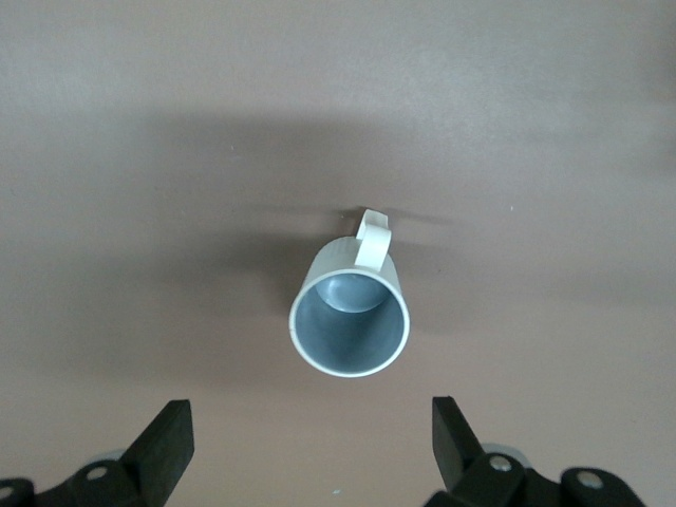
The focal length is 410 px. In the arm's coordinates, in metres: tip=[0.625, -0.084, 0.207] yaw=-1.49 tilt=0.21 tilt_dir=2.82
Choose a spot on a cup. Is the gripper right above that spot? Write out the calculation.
Cup: pixel (349, 317)
Where the gripper would land: (344, 253)
Gap right in the image: about 0.004 m
Gap up in the image: about -0.057 m
Image right, in the arm's axes = (cos(yaw), sin(yaw)) = (cos(-1.49), sin(-1.49)) = (0.081, -0.997)
Image up, in the arm's axes = (-sin(yaw), cos(yaw)) = (0.997, 0.081)
Move = gap right * image right + gap up * image up = 0.004 * (0.081, -0.997) + (-0.057) * (0.997, 0.081) = (-0.057, -0.009) m
Target = tip + move = (0.625, -0.084) + (-0.057, -0.009) = (0.568, -0.093) m
Length of the move = sqrt((-0.057)^2 + (-0.009)^2) = 0.058 m
Lined up (within 0.02 m)? 0.058 >= 0.02, so no
